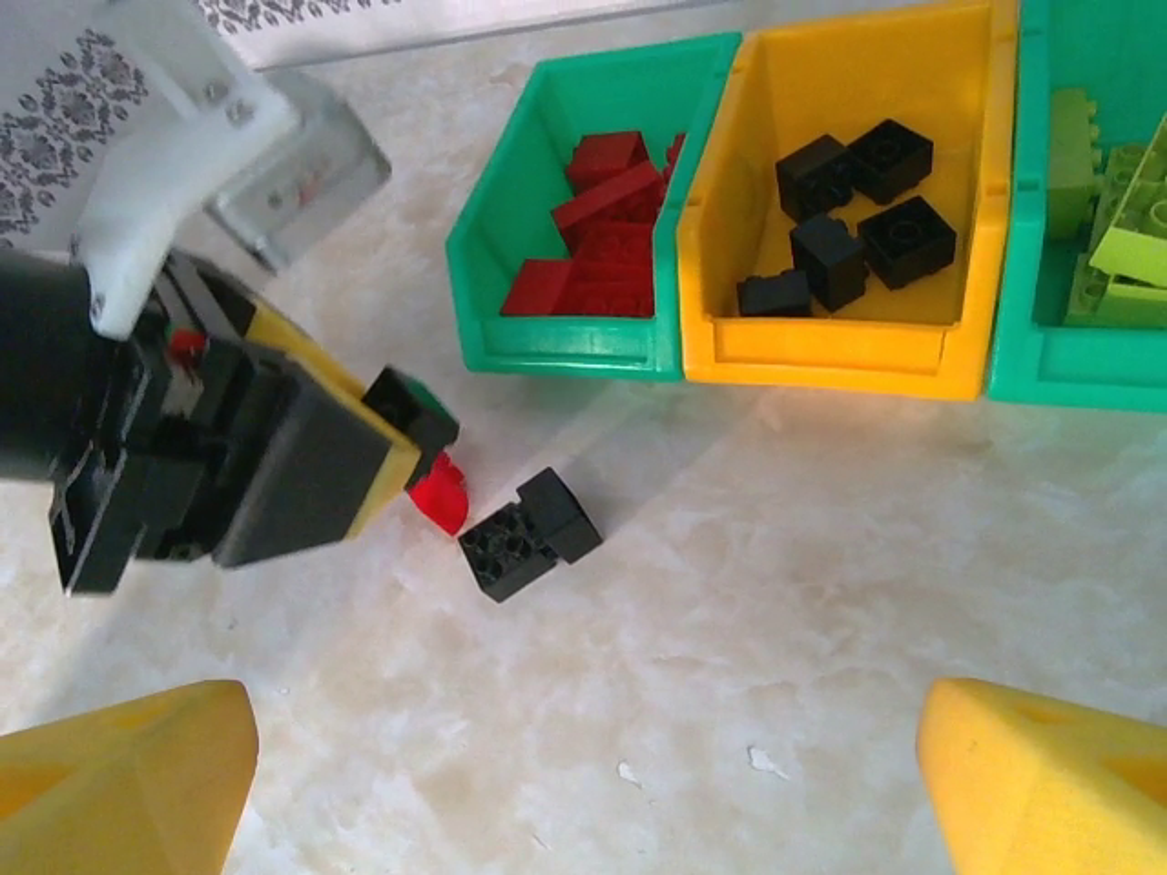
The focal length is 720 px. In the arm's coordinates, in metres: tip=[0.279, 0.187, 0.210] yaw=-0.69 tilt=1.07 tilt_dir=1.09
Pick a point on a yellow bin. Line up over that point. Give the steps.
Yellow bin: at (934, 68)
Where the gripper would land: (785, 839)
Offset right in the image ≈ 0.126 m
Offset up in the image ≈ 0.312 m
Image right, in the arm's axes = (cos(yaw), sin(yaw)) = (cos(-0.69), sin(-0.69)) = (0.771, -0.637)
Image up, in the arm's axes = (-sin(yaw), cos(yaw)) = (0.637, 0.771)
Move = offset right * image right + offset up * image up = 0.126 * (0.771, -0.637) + 0.312 * (0.637, 0.771) = (0.296, 0.160) m
New position = tip + move = (0.279, 0.187) + (0.296, 0.160) = (0.575, 0.347) m
Length of the move = sqrt(0.296^2 + 0.160^2) = 0.336 m
Lined up to begin with (within 0.02 m)? 0.336 >= 0.02, so no
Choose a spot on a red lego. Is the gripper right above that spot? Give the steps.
Red lego: at (602, 155)
Where the gripper would land: (785, 839)
Offset right in the image ≈ -0.044 m
Offset up in the image ≈ 0.350 m
Image right, in the arm's axes = (cos(yaw), sin(yaw)) = (cos(-0.69), sin(-0.69)) = (0.771, -0.637)
Image up, in the arm's axes = (-sin(yaw), cos(yaw)) = (0.637, 0.771)
Move = offset right * image right + offset up * image up = -0.044 * (0.771, -0.637) + 0.350 * (0.637, 0.771) = (0.189, 0.298) m
New position = tip + move = (0.279, 0.187) + (0.189, 0.298) = (0.468, 0.485) m
Length of the move = sqrt(0.189^2 + 0.298^2) = 0.353 m
Lined up (within 0.02 m)? 0.353 >= 0.02, so no
